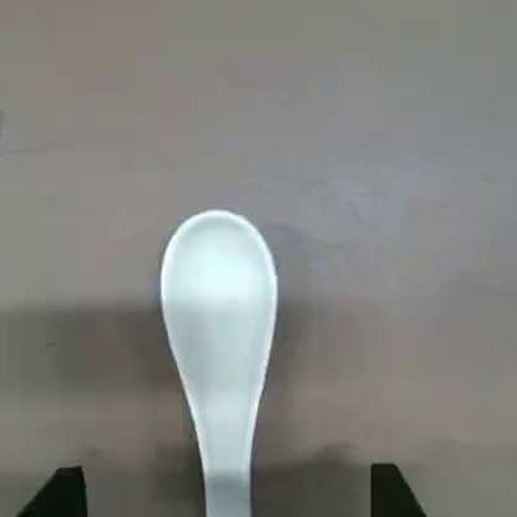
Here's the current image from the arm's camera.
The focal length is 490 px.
State the gripper-frame displacement from the fingertips to the white spoon at (x=220, y=310). Reply in plain English.
Go 0.004 m to the left, 0.050 m up and 0.006 m forward.
